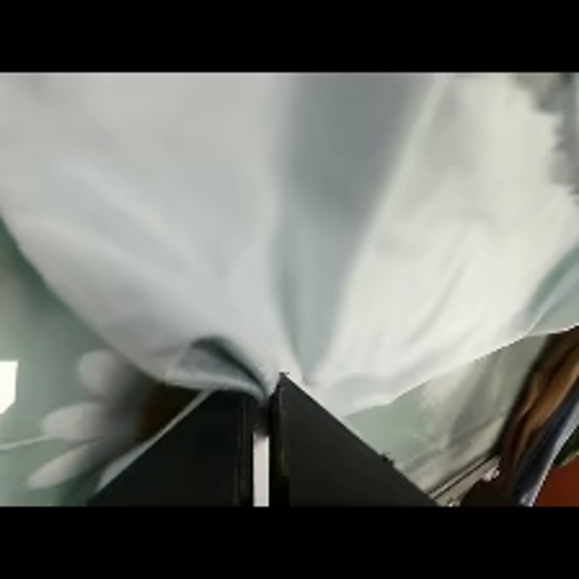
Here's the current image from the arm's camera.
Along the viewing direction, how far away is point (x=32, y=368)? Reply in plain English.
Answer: It's 18.4 centimeters away.
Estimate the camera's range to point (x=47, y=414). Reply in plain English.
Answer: Roughly 19.7 centimeters from the viewpoint.
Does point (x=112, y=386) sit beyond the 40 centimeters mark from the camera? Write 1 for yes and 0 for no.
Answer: 0
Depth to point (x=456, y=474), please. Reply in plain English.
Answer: That's 68.6 centimeters.
